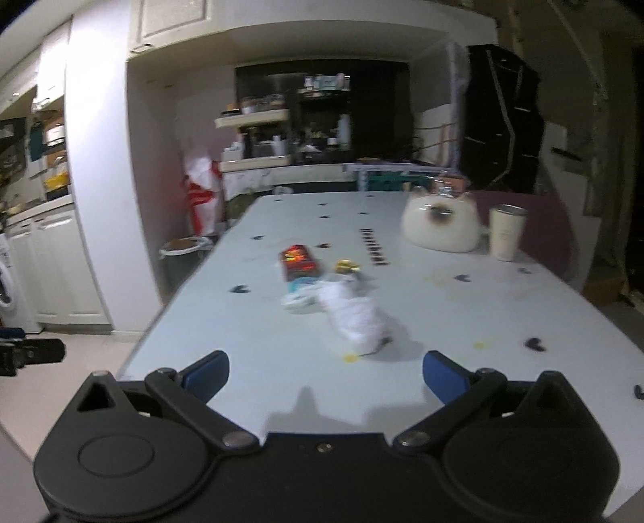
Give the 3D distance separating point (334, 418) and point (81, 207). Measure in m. 1.60
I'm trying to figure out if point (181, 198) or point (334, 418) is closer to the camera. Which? point (334, 418)
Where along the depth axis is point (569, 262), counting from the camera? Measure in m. 1.35
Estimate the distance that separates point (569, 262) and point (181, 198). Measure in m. 2.34
